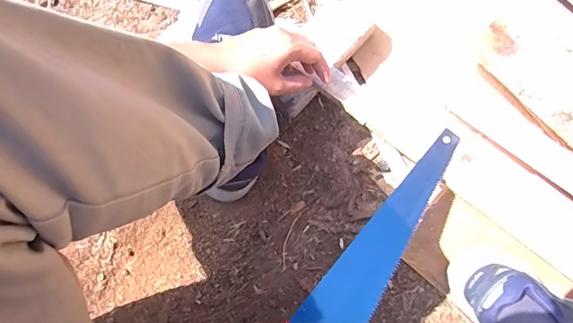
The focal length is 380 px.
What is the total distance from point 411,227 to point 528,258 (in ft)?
0.704

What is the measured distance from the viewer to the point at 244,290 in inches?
21.36

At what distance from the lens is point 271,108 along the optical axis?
391mm

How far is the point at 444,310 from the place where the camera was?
582mm

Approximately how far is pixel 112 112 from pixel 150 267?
1.278 feet

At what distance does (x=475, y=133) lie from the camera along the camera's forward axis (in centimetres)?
60.7

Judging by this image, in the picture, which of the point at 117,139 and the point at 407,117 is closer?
the point at 117,139

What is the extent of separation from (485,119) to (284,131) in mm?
321

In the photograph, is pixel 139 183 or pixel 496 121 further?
pixel 496 121

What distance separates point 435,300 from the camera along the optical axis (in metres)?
0.583

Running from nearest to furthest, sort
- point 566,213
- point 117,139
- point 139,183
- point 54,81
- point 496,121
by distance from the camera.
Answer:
point 54,81 < point 117,139 < point 139,183 < point 566,213 < point 496,121

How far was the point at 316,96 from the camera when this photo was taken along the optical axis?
626 mm

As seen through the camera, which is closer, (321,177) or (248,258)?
(248,258)

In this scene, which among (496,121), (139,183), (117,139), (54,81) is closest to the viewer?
(54,81)

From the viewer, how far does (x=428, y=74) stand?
2.058ft

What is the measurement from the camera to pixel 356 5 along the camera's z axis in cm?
57.1

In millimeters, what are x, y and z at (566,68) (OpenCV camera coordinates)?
(377, -125, 514)

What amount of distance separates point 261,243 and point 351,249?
0.142 meters

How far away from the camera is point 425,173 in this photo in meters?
0.506

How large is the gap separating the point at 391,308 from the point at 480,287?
0.129m

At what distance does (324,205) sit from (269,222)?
0.092m

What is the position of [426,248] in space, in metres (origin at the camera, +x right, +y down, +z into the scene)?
(0.212, 0.131, 0.579)

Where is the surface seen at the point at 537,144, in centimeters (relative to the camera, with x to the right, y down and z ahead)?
(37.5, -2.5, 57.1)
